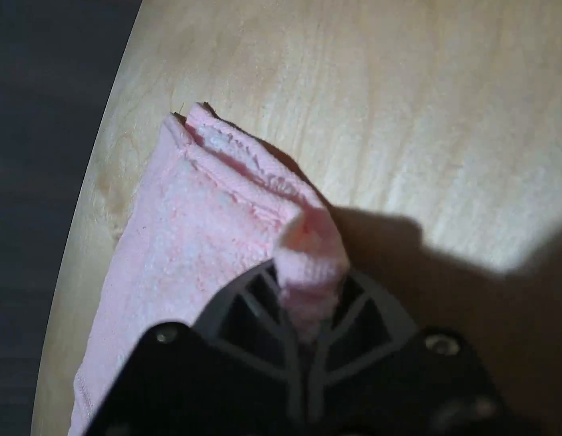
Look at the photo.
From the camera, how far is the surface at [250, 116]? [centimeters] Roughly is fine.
The estimated depth of the surface at [250, 116] from the camera is 16 cm.

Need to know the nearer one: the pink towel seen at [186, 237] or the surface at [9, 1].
Looking at the pink towel seen at [186, 237] and the surface at [9, 1], what sits nearer the lens is the pink towel seen at [186, 237].

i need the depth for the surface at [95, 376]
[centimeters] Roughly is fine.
The camera sees the surface at [95, 376] at a depth of 24 cm.

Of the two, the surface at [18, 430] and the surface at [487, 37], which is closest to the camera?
Between the surface at [18, 430] and the surface at [487, 37], the lens is nearest to the surface at [487, 37].

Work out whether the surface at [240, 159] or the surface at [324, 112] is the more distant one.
Between the surface at [240, 159] and the surface at [324, 112], the greater distance from the camera belongs to the surface at [240, 159].

